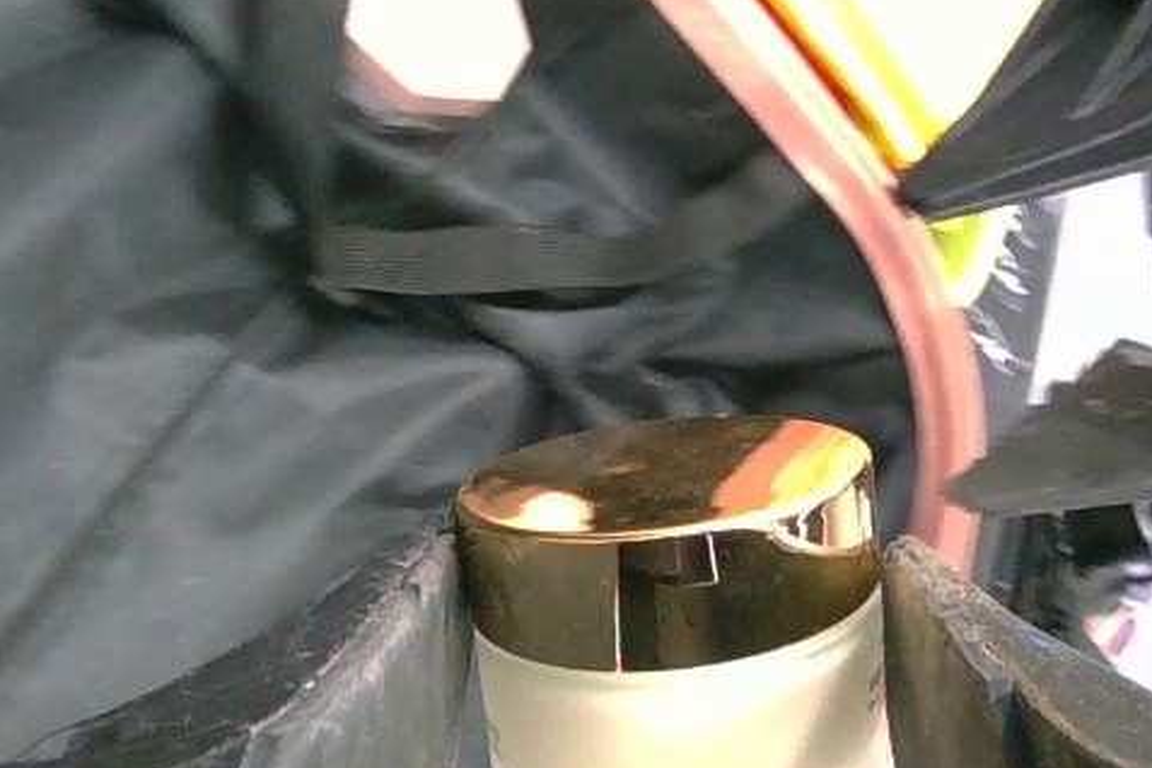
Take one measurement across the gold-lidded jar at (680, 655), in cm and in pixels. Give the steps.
Actual size ≈ 4.9 cm
Opposite edges: (479, 668), (879, 643)
Apparent size = √((879 - 479)² + (668 - 643)²) = 401 px
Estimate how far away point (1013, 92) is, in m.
0.218
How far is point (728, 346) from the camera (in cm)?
40.9
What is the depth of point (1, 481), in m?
0.252
